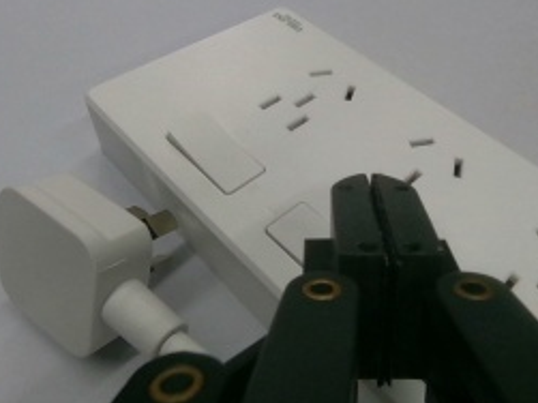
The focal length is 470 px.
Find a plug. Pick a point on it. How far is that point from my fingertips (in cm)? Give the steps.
Where the fingertips would meet: pixel (364, 215), depth ≈ 11.2 cm
Plug: pixel (73, 243), depth ≈ 9.7 cm
Ahead = object depth - fingertip depth = 9.7 - 11.2 = -1.5 cm
Right of the fingertips ≈ -6.2 cm
Down from the fingertips ≈ 0.5 cm
Straight-line distance = √(ahead² + right² + down²) = √((-1.5)² + (-6.2)² + 0.5²) = 6.4 cm
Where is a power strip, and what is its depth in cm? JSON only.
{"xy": [262, 114], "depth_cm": 14.3}
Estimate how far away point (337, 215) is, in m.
0.089
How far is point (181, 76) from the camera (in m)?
0.151
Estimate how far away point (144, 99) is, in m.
0.142
